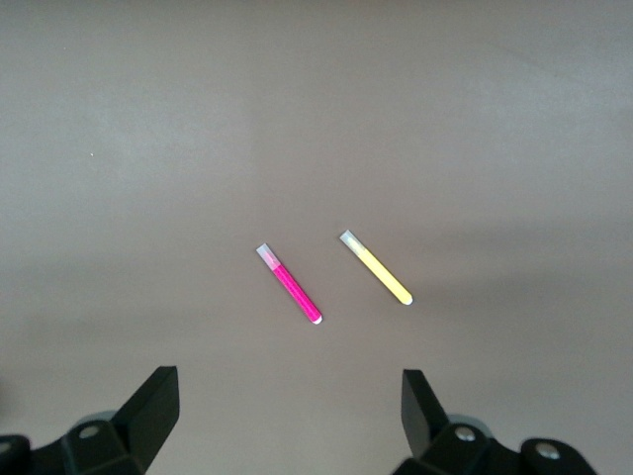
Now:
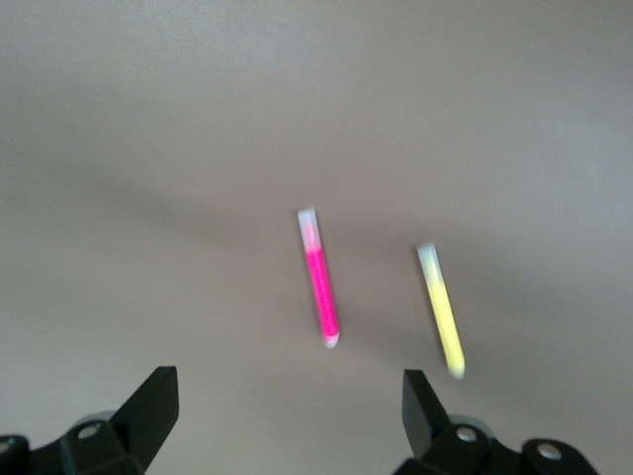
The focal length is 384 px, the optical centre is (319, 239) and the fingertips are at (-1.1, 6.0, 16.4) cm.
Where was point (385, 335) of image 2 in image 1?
[351, 301]
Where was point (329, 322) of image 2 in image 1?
[310, 310]
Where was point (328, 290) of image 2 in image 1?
[299, 288]
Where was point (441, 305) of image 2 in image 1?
[373, 264]
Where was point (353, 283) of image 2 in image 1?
[312, 277]
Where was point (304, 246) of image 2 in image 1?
[269, 267]
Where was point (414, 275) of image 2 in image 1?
[348, 253]
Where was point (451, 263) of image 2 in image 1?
[366, 235]
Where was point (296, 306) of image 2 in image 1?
[284, 309]
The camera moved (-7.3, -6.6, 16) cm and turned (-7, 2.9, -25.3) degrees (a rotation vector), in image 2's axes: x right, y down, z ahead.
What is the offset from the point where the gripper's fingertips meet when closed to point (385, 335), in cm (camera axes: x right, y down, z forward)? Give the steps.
Same point in image 1: (351, 301)
Lens distortion: small
Corrected for the turn = (351, 301) rotated by (7, -2.9, 25.3) degrees = (313, 258)
Parallax in y = 258 - 335 = -77 px
Pixels from centre = 258 - 239 = 19 px
Depth = (focal length * move down - pixels from centre * move ahead) / parallax = (384 * (-6.6) - 19 * 16) / (-77) = (-2534.4 - 304) / (-77) = -2838.4 / (-77) = 36.9 cm
Right of the camera = (x - centre x) * depth / focal length = (385 - 319) * 36.9 / 384 = 6.3 cm
Down from the camera = (y - centre y) * depth / focal length = (335 - 239) * 36.9 / 384 = 9.2 cm
From the fingertips = (right, down, depth) - fingertips = (6.3, 9.2, 36.9) - (-1.1, 6.0, 16.4) = (7.4, 3.2, 20.5) cm
Between the fingers? no
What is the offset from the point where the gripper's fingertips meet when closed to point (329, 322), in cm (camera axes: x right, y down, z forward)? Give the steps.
Same point in image 1: (310, 310)
Lens distortion: small
Corrected for the turn = (310, 310) rotated by (7, -2.9, 25.3) degrees = (272, 249)
Parallax in y = 249 - 322 = -73 px
Pixels from centre = 249 - 239 = 10 px
Depth = (focal length * move down - pixels from centre * move ahead) / parallax = (384 * (-6.6) - 10 * 16) / (-73) = (-2534.4 - 160) / (-73) = -2694.4 / (-73) = 36.9 cm
Right of the camera = (x - centre x) * depth / focal length = (329 - 319) * 36.9 / 384 = 1.0 cm
Down from the camera = (y - centre y) * depth / focal length = (322 - 239) * 36.9 / 384 = 8.0 cm
From the fingertips = (right, down, depth) - fingertips = (1.0, 8.0, 36.9) - (-1.1, 6.0, 16.4) = (2.1, 2.0, 20.5) cm
Between the fingers? no
